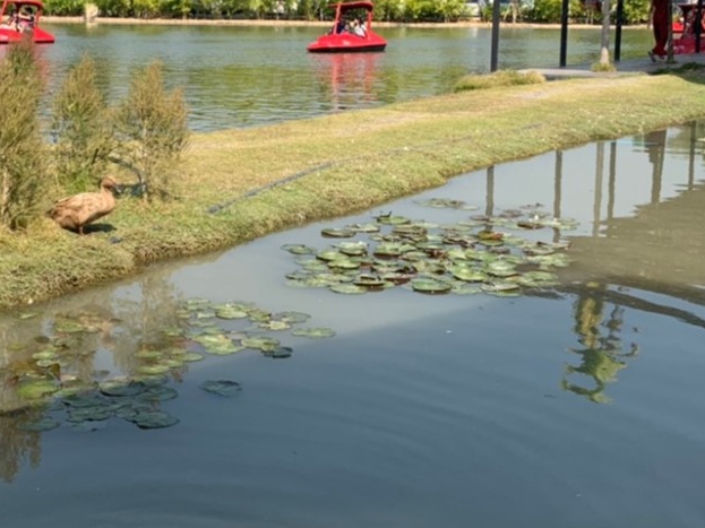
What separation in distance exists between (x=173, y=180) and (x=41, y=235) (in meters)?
1.97

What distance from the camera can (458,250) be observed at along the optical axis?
911 cm

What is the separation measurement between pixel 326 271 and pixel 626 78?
14.4 m

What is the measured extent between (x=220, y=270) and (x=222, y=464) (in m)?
3.41

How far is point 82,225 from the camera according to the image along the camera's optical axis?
27.3ft

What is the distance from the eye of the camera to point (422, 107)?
1776cm

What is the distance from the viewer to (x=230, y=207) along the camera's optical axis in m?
9.71

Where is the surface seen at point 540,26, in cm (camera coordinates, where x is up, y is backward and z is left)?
(1238, -6077, -974)

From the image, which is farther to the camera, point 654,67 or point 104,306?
point 654,67

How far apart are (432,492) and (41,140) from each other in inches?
179

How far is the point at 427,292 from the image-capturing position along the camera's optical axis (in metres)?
7.97

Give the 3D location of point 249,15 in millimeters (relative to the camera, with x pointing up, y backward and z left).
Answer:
(13557, -62487, 5599)

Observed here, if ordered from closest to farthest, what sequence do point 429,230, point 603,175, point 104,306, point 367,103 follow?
1. point 104,306
2. point 429,230
3. point 603,175
4. point 367,103

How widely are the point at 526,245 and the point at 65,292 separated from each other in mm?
3745

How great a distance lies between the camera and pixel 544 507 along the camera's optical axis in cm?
493

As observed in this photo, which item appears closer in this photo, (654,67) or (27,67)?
(27,67)

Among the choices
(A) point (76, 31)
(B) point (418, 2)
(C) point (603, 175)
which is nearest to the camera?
(C) point (603, 175)

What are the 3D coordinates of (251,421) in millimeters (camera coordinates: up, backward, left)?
(-743, -5644, 486)

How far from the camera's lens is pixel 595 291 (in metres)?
8.21

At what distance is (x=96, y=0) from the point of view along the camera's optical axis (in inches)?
2354

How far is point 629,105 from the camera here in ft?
59.0

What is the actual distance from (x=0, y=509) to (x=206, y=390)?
1537 mm

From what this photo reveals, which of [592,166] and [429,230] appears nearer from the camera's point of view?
[429,230]
